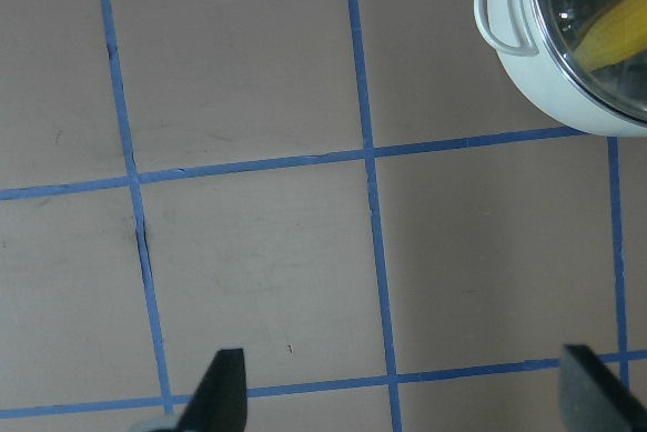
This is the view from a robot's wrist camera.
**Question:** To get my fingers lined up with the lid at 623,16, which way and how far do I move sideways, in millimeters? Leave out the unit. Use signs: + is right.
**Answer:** +201

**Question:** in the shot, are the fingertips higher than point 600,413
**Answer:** yes

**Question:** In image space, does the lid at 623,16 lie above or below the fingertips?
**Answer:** above

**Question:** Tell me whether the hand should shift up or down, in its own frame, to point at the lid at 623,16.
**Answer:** up

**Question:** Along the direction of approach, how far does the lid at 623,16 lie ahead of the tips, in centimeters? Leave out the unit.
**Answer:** 27.0

